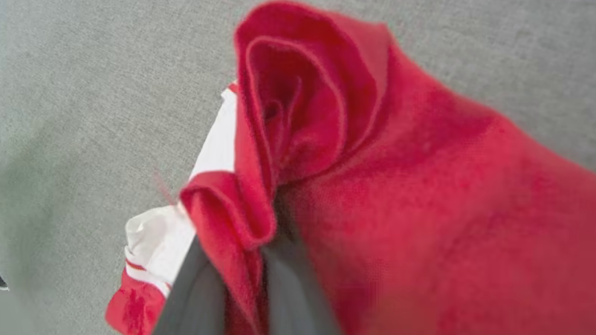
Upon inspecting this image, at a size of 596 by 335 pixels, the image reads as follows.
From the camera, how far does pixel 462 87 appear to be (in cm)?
16.2

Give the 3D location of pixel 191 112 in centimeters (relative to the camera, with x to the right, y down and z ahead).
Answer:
(-6.1, -3.2, 20.4)

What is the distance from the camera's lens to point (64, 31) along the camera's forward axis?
268 millimetres

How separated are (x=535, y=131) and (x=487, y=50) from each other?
1.55 inches

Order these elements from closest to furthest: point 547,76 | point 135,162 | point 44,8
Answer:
point 547,76 → point 135,162 → point 44,8

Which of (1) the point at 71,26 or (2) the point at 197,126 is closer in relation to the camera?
(2) the point at 197,126

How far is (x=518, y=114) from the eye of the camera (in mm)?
153

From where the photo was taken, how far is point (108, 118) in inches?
8.88

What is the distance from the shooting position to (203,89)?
205mm

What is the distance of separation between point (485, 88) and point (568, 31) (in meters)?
0.04

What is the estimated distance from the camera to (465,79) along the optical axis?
16.3cm

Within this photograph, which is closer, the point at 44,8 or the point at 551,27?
the point at 551,27

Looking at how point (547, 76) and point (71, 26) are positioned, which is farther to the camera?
point (71, 26)

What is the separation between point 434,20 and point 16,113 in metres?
0.31

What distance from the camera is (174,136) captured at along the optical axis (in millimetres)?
204

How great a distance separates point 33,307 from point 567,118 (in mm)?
323

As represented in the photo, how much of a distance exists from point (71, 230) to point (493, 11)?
0.26m

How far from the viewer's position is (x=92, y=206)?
0.22 m

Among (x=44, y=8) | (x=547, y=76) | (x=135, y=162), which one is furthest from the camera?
(x=44, y=8)

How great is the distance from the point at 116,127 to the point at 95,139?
0.02 meters

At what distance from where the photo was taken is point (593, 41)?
0.15 m

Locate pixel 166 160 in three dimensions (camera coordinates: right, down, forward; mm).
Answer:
(-76, -4, 201)

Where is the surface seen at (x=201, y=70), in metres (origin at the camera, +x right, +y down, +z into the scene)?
(-0.057, -0.058, 0.209)
